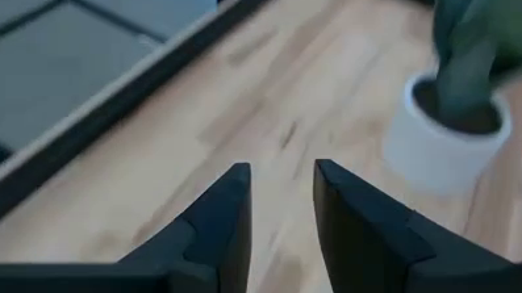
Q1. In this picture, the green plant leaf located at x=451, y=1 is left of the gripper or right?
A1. right

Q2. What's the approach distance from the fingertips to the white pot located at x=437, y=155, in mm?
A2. That'd be 228 mm.

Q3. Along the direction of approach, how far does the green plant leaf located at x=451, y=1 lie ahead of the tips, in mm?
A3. Around 251 mm to go.

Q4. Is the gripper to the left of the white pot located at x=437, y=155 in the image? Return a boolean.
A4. True

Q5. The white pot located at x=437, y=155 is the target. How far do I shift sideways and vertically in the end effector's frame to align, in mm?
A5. Go 155 mm to the right and 107 mm down.

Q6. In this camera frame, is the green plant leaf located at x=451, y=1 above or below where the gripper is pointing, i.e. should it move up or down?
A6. Up from the camera's view.

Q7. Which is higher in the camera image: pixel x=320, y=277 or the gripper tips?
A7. The gripper tips are higher in the camera image.

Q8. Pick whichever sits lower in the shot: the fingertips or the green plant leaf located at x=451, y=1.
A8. The fingertips are lower in the shot.

